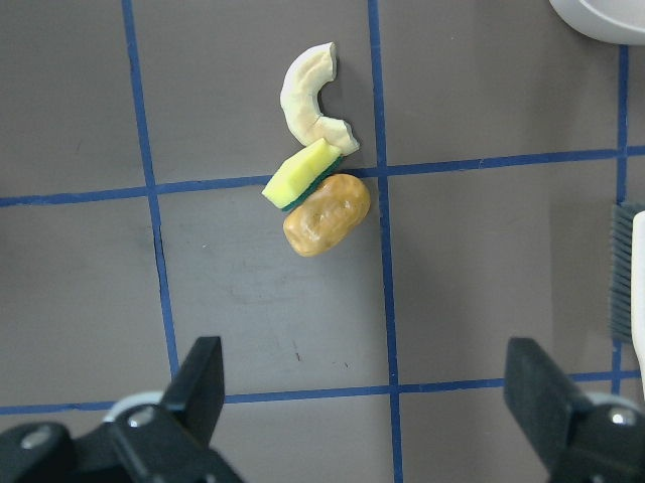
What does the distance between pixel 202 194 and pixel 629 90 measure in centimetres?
44.1

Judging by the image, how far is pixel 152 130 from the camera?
473 mm

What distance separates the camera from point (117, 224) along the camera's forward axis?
485mm

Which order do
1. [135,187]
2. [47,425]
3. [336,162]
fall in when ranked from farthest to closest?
[135,187] → [336,162] → [47,425]

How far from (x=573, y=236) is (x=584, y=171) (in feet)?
0.22

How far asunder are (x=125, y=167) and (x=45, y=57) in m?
0.13

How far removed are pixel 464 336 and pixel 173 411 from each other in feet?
1.40

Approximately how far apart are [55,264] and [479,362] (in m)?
0.46

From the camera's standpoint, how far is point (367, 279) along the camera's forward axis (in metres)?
0.48

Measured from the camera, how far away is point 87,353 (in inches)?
19.70

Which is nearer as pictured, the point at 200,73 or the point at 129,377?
the point at 200,73

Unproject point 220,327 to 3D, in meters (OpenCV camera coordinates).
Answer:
(-0.113, 0.092, 0.494)

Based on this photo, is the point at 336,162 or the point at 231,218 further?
the point at 231,218

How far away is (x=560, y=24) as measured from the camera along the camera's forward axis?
1.492 ft

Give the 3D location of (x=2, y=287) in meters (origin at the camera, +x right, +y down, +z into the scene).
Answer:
(-0.346, 0.050, 0.496)

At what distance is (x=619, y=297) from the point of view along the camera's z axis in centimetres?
47.7

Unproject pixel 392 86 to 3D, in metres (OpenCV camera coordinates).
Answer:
(0.065, -0.153, 0.461)

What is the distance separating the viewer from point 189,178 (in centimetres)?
47.8

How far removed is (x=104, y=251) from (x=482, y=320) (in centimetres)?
40.1

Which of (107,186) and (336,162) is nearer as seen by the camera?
(336,162)

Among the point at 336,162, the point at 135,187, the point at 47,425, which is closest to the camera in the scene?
the point at 47,425

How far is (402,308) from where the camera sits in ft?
1.59

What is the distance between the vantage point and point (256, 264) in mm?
486
